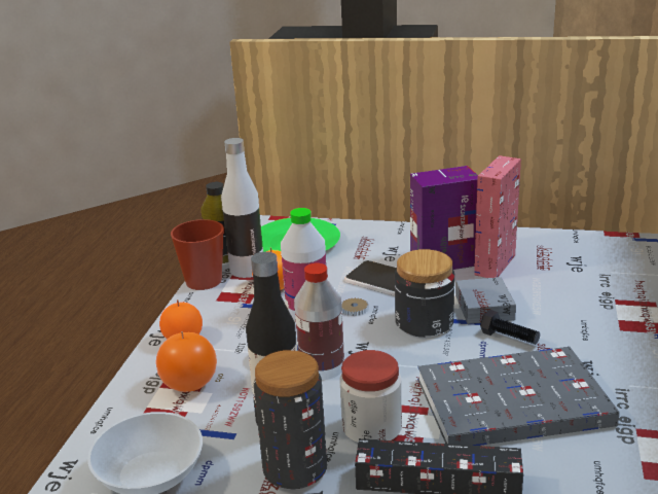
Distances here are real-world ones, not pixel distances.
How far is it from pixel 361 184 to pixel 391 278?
0.36m

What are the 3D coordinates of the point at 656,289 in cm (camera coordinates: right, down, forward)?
(50.3, 6.6, 129.8)

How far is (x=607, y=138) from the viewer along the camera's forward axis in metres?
1.52

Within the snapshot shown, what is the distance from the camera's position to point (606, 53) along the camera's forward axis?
4.759ft

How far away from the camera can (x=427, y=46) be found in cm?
150.9

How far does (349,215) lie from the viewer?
169.7 centimetres

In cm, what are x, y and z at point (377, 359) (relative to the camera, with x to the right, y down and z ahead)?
(5.8, 13.5, 100.0)

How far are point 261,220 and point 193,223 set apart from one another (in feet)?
0.76

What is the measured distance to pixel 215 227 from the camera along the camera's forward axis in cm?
137.8

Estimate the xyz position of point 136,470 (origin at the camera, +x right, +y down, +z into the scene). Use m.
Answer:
(-0.228, 0.264, 0.978)

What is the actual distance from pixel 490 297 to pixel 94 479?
2.024 ft

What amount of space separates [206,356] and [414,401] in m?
0.28

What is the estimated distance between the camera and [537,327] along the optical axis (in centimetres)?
121.9

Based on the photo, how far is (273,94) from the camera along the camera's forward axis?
63.47 inches

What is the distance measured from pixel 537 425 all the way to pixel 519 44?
0.74 m

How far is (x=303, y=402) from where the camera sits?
88.9 centimetres

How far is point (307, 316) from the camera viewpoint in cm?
108.6

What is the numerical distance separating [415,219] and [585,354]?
1.153ft
